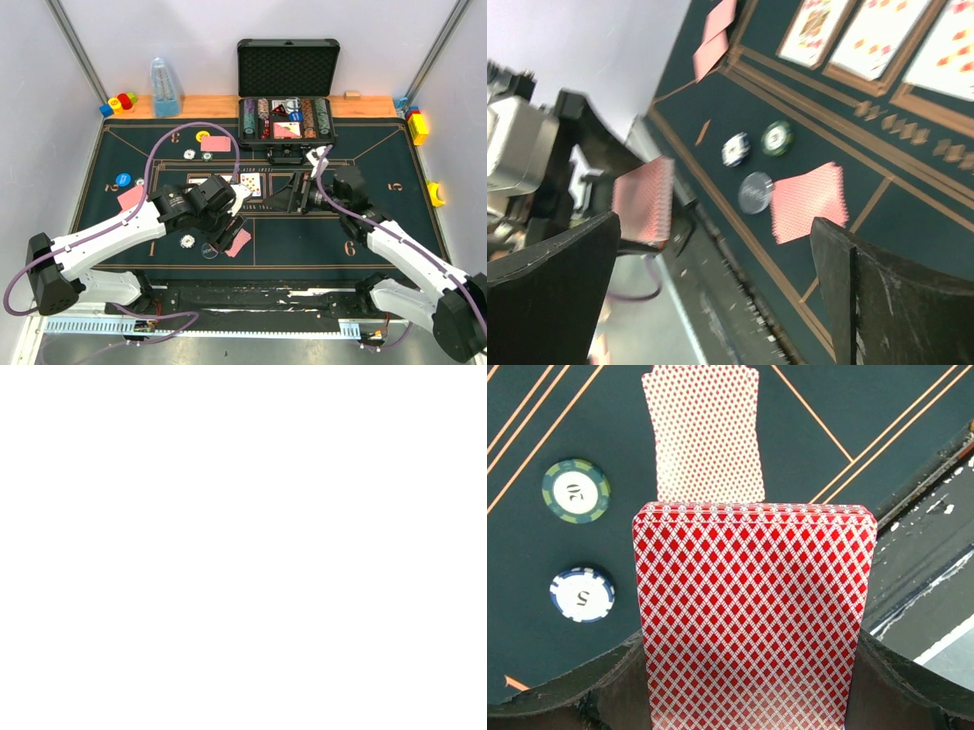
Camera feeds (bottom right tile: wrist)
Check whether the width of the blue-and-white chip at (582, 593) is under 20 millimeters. no
